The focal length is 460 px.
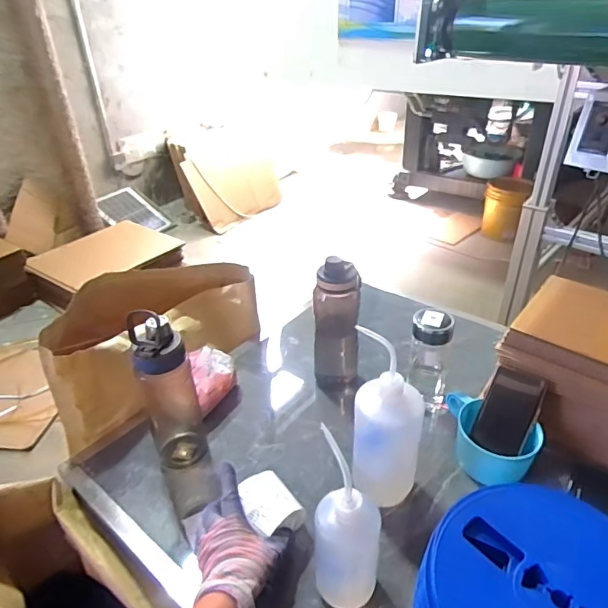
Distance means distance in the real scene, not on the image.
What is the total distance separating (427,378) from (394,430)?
0.774 feet

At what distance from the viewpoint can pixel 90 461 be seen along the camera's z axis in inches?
27.64

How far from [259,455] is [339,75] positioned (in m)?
1.864

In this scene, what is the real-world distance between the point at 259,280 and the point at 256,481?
1565mm

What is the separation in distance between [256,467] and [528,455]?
0.392m

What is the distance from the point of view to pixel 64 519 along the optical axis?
2.061 ft

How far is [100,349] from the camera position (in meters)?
0.705

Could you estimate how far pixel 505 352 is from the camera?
702 mm

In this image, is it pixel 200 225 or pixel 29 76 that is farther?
pixel 200 225

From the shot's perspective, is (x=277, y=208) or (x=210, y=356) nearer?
(x=210, y=356)

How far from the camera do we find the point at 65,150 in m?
2.047

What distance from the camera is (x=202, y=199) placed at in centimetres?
228.7

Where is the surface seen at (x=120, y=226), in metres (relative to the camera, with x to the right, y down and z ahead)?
(-0.789, -0.333, 1.988)

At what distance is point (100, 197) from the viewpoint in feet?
6.923

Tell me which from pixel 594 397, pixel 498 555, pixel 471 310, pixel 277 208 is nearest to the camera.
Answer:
pixel 498 555

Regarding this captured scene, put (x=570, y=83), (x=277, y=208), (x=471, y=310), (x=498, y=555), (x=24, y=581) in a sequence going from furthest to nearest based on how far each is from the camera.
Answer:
(x=277, y=208) → (x=471, y=310) → (x=570, y=83) → (x=24, y=581) → (x=498, y=555)

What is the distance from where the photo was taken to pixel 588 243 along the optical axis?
3.791 ft

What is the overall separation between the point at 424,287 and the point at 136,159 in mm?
1572

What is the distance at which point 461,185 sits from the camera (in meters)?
2.457

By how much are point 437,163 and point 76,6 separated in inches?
77.46

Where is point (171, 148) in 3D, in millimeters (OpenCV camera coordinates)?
(-687, -805, 2382)

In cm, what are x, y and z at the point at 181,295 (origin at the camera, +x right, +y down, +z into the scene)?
(-25.0, -1.8, 93.9)

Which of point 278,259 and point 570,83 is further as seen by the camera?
point 278,259
